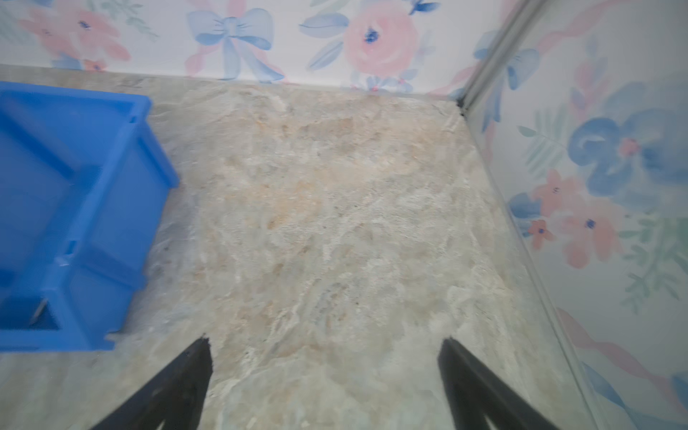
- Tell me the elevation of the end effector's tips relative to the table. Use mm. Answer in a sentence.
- I'd estimate 211 mm.
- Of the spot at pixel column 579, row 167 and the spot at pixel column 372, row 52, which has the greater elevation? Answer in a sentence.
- It's the spot at pixel column 579, row 167.
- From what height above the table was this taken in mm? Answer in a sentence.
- It's 317 mm up.
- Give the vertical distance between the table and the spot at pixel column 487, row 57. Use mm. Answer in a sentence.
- It's 73 mm up.
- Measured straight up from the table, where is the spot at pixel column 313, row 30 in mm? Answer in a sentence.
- Its height is 83 mm.
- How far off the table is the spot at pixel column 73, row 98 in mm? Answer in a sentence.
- Its height is 111 mm.
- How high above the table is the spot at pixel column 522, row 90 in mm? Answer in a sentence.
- Its height is 74 mm.
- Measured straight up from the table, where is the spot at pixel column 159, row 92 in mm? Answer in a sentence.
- It's 0 mm up.
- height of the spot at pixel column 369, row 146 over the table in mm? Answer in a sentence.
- Its height is 0 mm.
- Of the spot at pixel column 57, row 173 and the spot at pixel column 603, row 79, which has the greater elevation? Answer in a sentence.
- The spot at pixel column 603, row 79 is higher.
